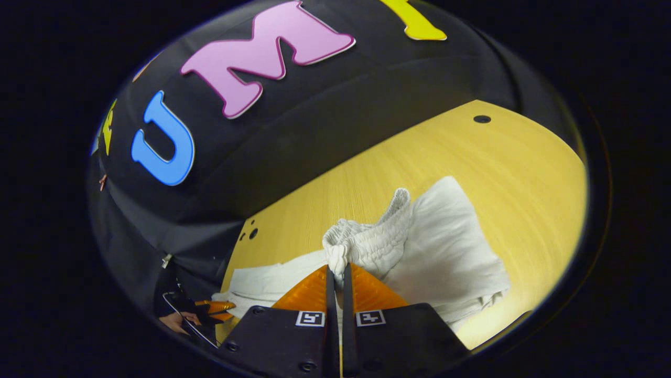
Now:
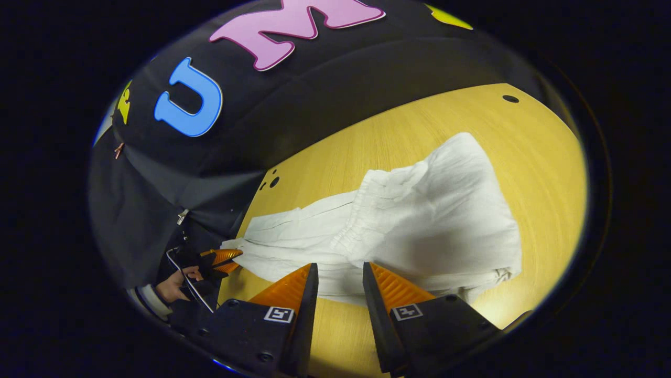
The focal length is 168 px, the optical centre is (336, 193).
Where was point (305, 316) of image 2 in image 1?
on the gripper
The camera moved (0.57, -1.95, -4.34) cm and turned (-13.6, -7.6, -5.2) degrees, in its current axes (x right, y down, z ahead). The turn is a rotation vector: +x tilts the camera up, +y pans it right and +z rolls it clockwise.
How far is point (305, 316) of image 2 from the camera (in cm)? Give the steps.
Same point in image 1: it moves with the camera, so can't triangulate
Estimated depth ≈ 6.8 cm
